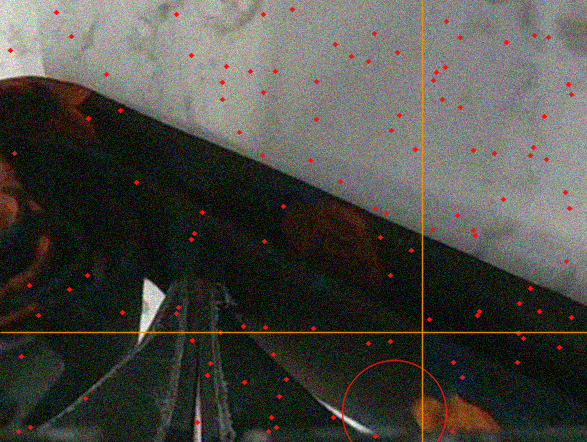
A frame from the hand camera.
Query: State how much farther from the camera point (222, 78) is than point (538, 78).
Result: About 1.4 inches
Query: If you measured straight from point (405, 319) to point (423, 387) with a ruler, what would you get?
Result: About 0.5 inches
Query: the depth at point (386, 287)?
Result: About 5.2 inches
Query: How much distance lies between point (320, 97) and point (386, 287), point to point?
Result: About 1.4 inches
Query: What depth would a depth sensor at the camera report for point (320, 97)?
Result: About 5.1 inches
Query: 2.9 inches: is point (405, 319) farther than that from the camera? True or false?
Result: True
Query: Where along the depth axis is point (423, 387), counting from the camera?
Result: About 4.9 inches
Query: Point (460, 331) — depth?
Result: About 4.9 inches
